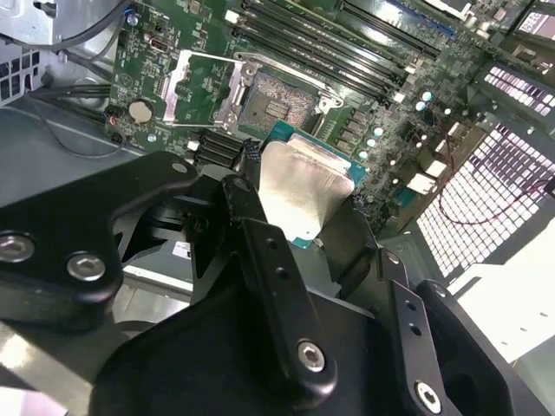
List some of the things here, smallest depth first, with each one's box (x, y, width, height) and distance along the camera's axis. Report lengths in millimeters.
black cable: [14, 0, 120, 51], 233 mm
black RAM slot: [343, 3, 98, 56], 265 mm
black RAM slot: [245, 0, 162, 83], 282 mm
black RAM slot: [246, 12, 146, 82], 285 mm
green motherboard: [110, 0, 413, 229], 292 mm
black cable: [63, 49, 49, 32], 302 mm

